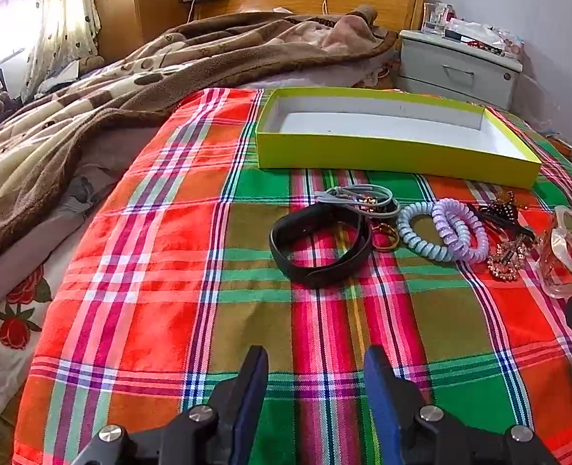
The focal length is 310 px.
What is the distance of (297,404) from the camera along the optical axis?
0.397 feet

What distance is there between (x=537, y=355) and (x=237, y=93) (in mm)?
464

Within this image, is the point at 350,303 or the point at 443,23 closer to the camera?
the point at 350,303

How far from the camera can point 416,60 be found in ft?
2.727

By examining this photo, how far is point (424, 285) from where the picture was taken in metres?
0.166

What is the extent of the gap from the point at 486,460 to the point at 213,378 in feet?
0.389

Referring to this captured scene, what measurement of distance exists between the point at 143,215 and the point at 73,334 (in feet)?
0.354

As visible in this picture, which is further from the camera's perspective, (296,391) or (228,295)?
(228,295)

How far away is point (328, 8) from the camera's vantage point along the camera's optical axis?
4.000ft

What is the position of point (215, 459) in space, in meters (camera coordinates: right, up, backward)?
(-0.019, -0.054, -0.060)

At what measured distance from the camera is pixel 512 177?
0.241m

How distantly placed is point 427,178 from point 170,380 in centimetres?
25.0

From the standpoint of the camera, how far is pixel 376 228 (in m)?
0.204

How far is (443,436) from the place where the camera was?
0.058 metres

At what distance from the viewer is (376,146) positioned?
24.3cm

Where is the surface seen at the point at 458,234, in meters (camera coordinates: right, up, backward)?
(0.120, 0.002, -0.194)

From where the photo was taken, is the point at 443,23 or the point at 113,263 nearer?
the point at 113,263

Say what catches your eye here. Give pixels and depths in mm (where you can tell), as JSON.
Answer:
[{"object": "flat yellow-green box", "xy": [395, 156], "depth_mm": 247}, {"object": "brown fuzzy blanket", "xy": [65, 127], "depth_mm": 535}, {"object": "black band", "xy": [319, 243]}, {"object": "checked cloth", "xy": [157, 279], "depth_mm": 180}]
